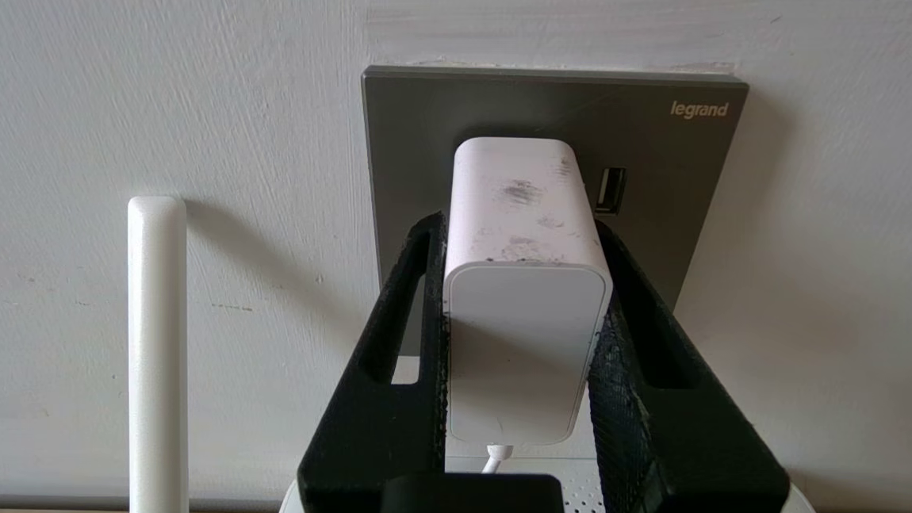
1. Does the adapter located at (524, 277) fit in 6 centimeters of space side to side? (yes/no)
yes
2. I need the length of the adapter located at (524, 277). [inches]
Around 2.8 inches, longest side.
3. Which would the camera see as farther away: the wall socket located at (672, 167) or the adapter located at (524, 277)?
I'd go with the wall socket.
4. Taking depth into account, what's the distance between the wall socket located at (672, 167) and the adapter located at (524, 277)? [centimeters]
roughly 5.9 centimeters
